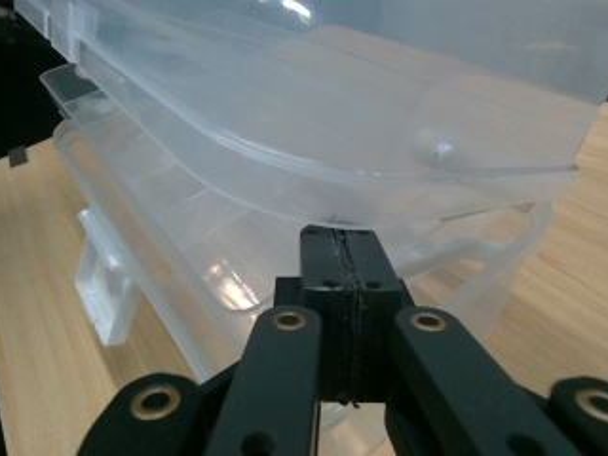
Farther one, the spot at x=521, y=361 or the spot at x=57, y=185? Answer in JSON.
=> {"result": "spot at x=57, y=185"}
Farther one, the spot at x=346, y=348 or the spot at x=65, y=409? Answer in JSON.
=> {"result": "spot at x=65, y=409"}
Farther one, the spot at x=154, y=320 or the spot at x=122, y=418? Answer in JSON.
=> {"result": "spot at x=154, y=320"}
how far the spot at x=57, y=185 from the spot at x=521, y=361
(Unit: millimeters) No need to be exact. Answer in JSON.
=> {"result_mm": 470}
How far does the spot at x=333, y=249 lie from the point of view of this shot in millimeters? No need to be exact. Answer in JSON.
=> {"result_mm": 100}
